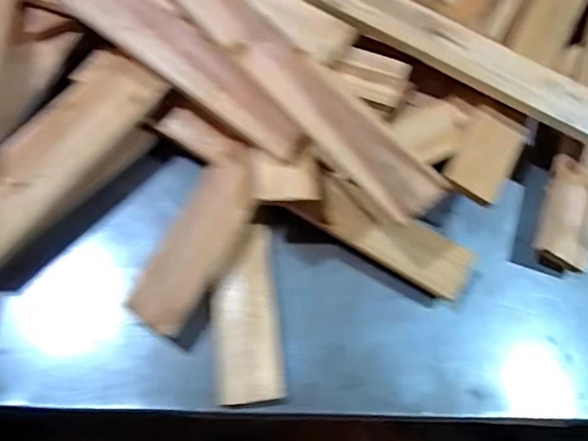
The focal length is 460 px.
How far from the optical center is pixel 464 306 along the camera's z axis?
0.51m

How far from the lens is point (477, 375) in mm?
484

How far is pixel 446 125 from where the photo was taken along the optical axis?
536 mm

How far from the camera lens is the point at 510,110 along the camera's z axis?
553mm

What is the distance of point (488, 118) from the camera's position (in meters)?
0.55

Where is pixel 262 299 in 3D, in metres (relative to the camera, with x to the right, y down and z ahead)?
(-0.033, 0.084, 0.488)

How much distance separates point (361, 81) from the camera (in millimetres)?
501

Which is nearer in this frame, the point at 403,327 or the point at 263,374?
the point at 263,374

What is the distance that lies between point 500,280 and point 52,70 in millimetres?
587

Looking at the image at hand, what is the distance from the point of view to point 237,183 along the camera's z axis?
48.8cm

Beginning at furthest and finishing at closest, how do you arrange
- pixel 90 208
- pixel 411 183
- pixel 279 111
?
pixel 90 208 → pixel 279 111 → pixel 411 183

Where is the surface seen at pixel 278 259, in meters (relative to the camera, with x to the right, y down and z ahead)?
(-0.017, 0.043, 0.505)

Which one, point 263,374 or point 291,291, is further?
point 291,291

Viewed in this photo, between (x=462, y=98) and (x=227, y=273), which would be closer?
(x=227, y=273)

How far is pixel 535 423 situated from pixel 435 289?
169 mm

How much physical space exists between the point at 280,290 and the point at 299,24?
0.29 meters

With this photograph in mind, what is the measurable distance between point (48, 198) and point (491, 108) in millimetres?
507

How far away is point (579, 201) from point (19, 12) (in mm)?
695

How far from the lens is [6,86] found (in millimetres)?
540

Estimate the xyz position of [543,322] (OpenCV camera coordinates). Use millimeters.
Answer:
(278, 114, 518)

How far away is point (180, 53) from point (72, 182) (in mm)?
181

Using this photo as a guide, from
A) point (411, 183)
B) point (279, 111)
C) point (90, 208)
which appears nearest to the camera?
point (411, 183)

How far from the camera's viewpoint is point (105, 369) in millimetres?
459
